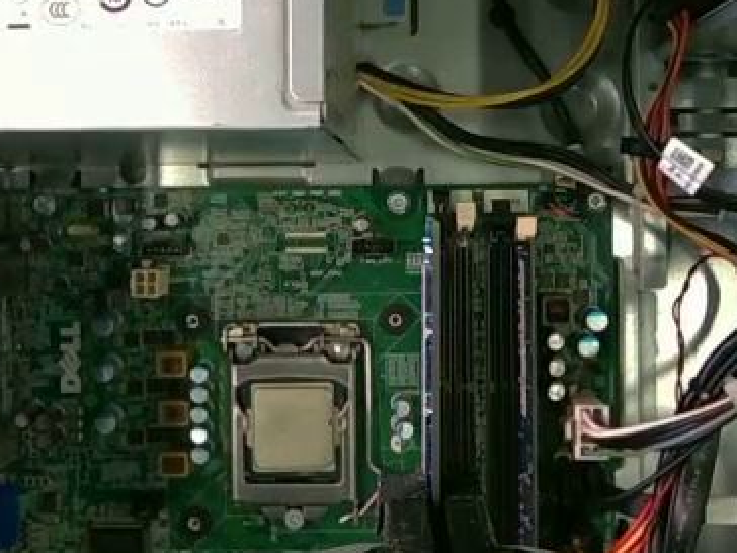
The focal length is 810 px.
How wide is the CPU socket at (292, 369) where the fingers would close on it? 44 mm or so.
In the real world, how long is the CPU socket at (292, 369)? 66 mm end to end.
